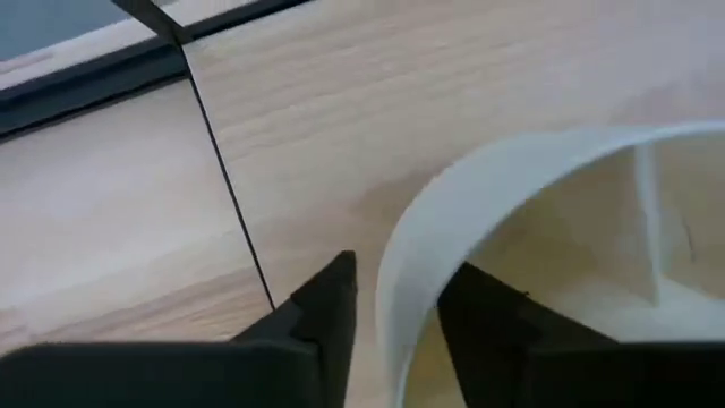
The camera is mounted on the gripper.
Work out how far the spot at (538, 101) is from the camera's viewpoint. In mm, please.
202mm

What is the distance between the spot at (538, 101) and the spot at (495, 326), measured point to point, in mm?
173mm

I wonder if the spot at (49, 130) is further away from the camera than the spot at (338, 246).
yes

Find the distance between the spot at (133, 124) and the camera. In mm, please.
240mm

